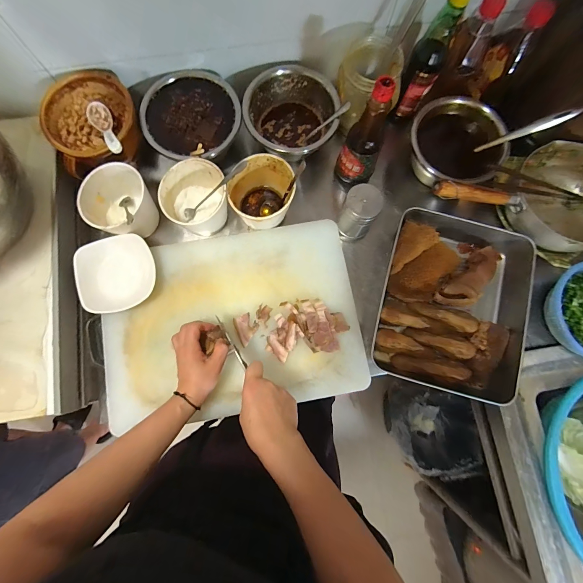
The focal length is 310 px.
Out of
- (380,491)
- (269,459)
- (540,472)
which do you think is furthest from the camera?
(380,491)

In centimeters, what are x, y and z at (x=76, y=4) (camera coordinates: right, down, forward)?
(-36.8, -49.1, 52.2)

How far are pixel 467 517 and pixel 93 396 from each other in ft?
3.274

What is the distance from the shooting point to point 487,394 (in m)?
0.520

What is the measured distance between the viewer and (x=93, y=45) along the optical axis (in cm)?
57.8

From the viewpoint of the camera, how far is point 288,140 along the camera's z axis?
1.977ft

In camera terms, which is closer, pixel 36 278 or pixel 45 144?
pixel 36 278

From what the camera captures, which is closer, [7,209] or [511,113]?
[7,209]

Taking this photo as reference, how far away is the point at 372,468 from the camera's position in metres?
1.202

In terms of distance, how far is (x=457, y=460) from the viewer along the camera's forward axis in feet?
3.272

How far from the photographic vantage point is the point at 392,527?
1.149 m

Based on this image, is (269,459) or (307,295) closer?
(269,459)

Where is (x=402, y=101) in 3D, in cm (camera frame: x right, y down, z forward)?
(21.9, -37.7, 60.6)

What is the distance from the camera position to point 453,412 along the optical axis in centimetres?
102.2

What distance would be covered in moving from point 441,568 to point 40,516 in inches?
53.44

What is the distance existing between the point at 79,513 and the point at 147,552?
5.29 inches

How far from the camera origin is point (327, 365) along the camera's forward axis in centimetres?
52.5

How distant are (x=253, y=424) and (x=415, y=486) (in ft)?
3.756

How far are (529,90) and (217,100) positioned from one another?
573 millimetres

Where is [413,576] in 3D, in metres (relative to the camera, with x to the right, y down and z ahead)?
(0.446, 1.043, 1.119)

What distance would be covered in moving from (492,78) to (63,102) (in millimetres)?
751

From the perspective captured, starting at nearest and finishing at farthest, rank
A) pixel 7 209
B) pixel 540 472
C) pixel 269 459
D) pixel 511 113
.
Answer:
pixel 269 459 → pixel 7 209 → pixel 540 472 → pixel 511 113

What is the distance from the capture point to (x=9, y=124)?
545 millimetres
